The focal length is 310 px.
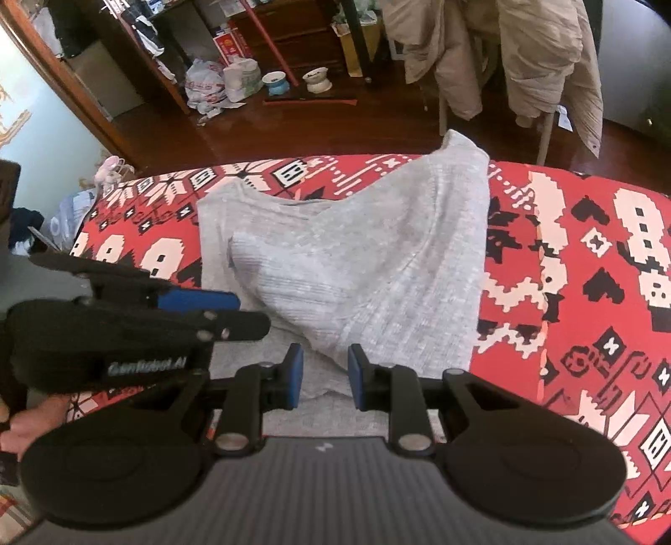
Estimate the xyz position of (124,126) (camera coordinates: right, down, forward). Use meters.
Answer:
(-1.792, -1.347, 2.144)

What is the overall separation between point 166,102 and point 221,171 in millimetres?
2329

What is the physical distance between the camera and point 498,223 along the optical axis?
22.1 cm

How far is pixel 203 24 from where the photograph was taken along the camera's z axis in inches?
57.67

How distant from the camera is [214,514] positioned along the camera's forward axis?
0.118ft

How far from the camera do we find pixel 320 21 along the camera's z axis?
1.040 meters

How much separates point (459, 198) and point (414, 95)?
3.816 ft

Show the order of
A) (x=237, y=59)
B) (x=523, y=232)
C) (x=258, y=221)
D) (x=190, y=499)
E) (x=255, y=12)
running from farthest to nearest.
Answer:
(x=237, y=59)
(x=255, y=12)
(x=258, y=221)
(x=523, y=232)
(x=190, y=499)

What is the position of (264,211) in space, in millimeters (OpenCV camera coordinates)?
(-53, -58, 270)

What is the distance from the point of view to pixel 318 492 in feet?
0.140

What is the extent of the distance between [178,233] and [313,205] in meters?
0.168

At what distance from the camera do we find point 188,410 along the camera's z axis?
2.53 inches

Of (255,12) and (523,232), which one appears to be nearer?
(523,232)

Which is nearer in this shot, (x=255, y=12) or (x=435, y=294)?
(x=435, y=294)

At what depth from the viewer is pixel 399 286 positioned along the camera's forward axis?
0.199m

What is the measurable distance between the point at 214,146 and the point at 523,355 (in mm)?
1533

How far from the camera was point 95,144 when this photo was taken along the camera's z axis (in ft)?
4.023
